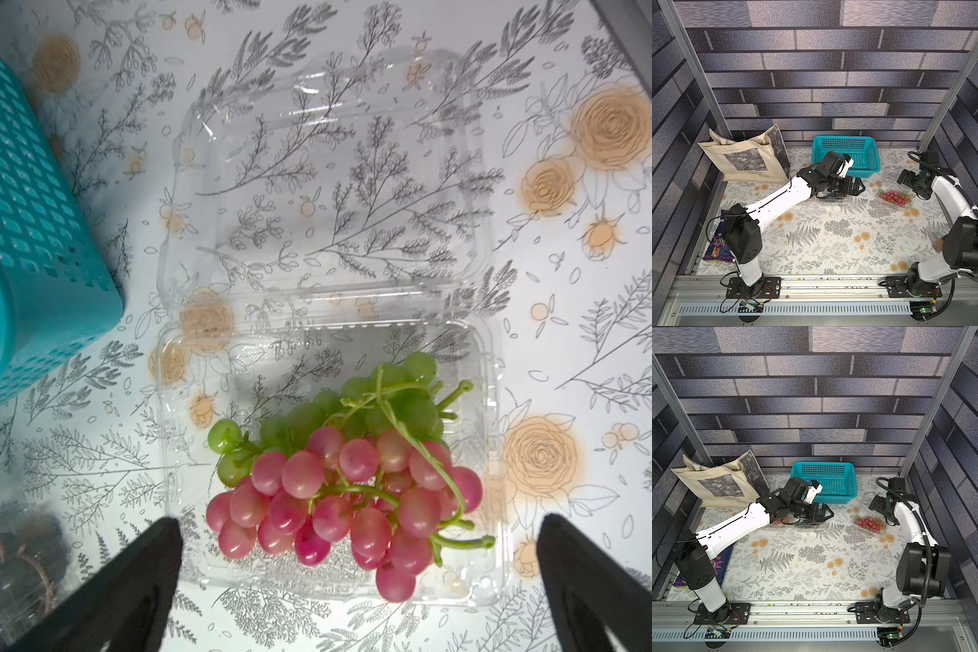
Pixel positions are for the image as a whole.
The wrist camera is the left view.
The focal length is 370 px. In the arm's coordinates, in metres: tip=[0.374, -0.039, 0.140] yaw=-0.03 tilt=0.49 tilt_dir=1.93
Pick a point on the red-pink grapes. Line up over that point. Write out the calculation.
Red-pink grapes: pixel (336, 497)
Where the gripper would land: (387, 445)
Error right in the image ≈ -0.022 m
Error up in the image ≈ -0.023 m
Image right, in the arm's axes = (cos(yaw), sin(yaw)) = (cos(-0.03), sin(-0.03)) = (1.000, -0.030)
Image up, in the arm's axes = (-sin(yaw), cos(yaw)) = (0.030, 1.000)
Move = error right × image right + error up × image up = -0.022 × (1.000, -0.030) + (-0.023) × (0.030, 1.000) = (-0.023, -0.022) m
Target = tip + move = (0.374, -0.039) + (-0.023, -0.022) = (0.351, -0.061) m
Length of the move = √((-0.023)² + (-0.022)²) = 0.032 m
Already lined up (within 0.02 m)? 0.032 ≥ 0.02, so no
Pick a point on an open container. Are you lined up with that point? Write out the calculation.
Open container: pixel (492, 396)
Where the gripper would land: (387, 445)
Error right in the image ≈ 0.055 m
Error up in the image ≈ 0.014 m
Image right, in the arm's axes = (cos(yaw), sin(yaw)) = (cos(-0.03), sin(-0.03)) = (1.000, -0.030)
Image up, in the arm's axes = (-sin(yaw), cos(yaw)) = (0.030, 1.000)
Move = error right × image right + error up × image up = 0.055 × (1.000, -0.030) + 0.014 × (0.030, 1.000) = (0.055, 0.012) m
Target = tip + move = (0.374, -0.039) + (0.055, 0.012) = (0.429, -0.027) m
Length of the move = √(0.055² + 0.012²) = 0.056 m
Lined up (within 0.02 m)? 0.056 ≥ 0.02, so no
